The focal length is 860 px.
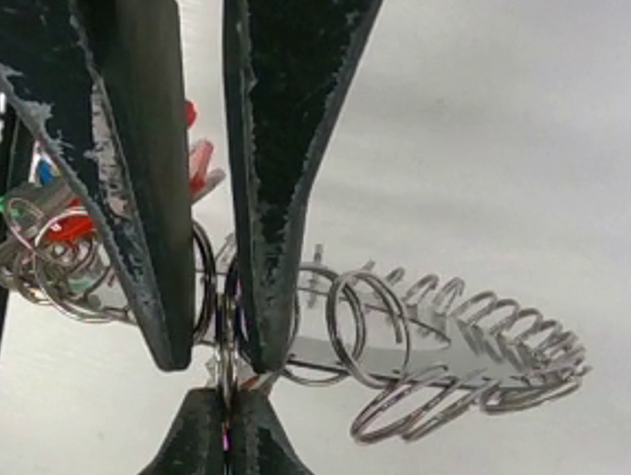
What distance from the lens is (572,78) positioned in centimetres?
34.0

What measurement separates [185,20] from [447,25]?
0.10 m

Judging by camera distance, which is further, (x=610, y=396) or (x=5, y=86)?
(x=610, y=396)

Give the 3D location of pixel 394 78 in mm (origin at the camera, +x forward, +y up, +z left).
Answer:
(339, 61, -30)

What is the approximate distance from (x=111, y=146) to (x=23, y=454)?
31.4 cm

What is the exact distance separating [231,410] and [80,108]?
0.05m

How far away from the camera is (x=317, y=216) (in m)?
0.35

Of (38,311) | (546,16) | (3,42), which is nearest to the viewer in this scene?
(3,42)

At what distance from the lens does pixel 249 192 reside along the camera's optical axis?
0.358 ft

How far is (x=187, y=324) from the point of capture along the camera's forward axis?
0.458 feet

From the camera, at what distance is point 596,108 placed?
343 mm

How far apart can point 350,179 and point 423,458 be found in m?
0.13

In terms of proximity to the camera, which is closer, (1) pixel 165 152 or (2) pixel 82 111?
(2) pixel 82 111

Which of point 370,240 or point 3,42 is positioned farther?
point 370,240

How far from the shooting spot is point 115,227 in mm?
114

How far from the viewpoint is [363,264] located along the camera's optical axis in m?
0.36

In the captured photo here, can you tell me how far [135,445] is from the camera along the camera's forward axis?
375mm

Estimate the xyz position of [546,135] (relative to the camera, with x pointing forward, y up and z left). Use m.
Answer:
(0.345, 0.039, -0.089)

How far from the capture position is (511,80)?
340mm

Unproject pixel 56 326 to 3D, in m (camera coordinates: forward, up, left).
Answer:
(0.362, -0.039, 0.112)

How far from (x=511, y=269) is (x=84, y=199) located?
0.27 m

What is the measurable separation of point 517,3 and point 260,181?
254 mm

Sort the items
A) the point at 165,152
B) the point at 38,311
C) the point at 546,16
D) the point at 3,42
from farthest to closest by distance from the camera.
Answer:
the point at 38,311
the point at 546,16
the point at 165,152
the point at 3,42
